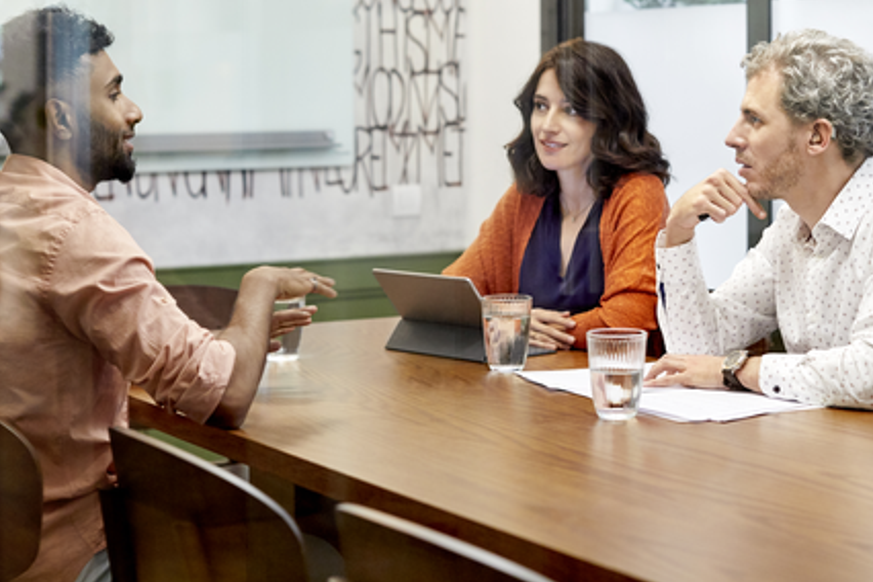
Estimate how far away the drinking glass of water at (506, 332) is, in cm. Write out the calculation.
Opposite edges: (506, 293), (506, 372)
Real size ≈ 12.2 cm
Size in pixels = 372 - 293 = 79 px
Focal length ≈ 1310 px
Depth = focal length · real size / size in pixels = 1310 · 12.2 / 79 = 202.3 cm
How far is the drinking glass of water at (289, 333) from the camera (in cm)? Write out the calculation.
Opposite edges: (293, 297), (287, 358)
Real size ≈ 9.3 cm
Size in pixels = √((293 - 287)² + (358 - 297)²) = 61 px
Depth = focal length · real size / size in pixels = 1310 · 9.3 / 61 = 199.7 cm
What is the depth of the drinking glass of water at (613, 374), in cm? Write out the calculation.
Opposite edges: (616, 328), (616, 419)
Real size ≈ 11.7 cm
Size in pixels = 419 - 328 = 91 px
Depth = focal length · real size / size in pixels = 1310 · 11.7 / 91 = 168.4 cm
